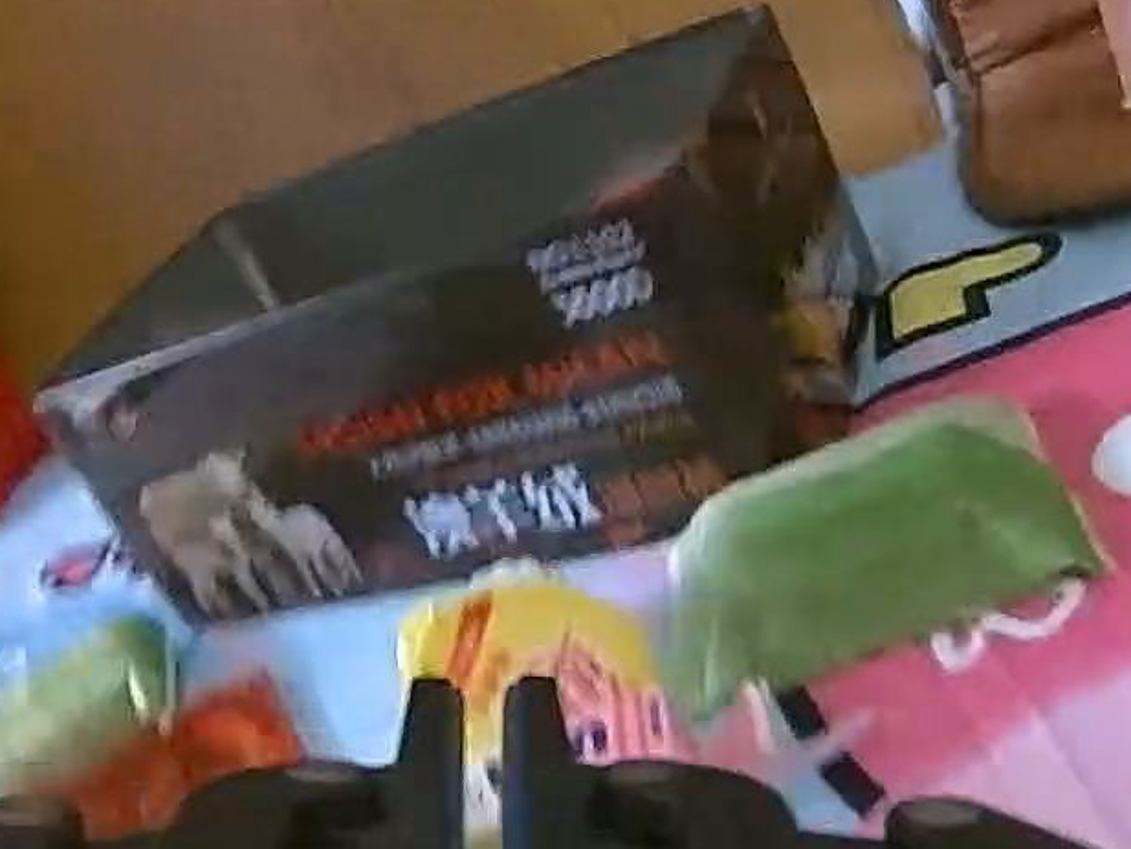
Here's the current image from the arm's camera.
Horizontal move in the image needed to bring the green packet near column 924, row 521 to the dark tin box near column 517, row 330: left.
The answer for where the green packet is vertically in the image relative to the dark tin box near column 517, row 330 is down.
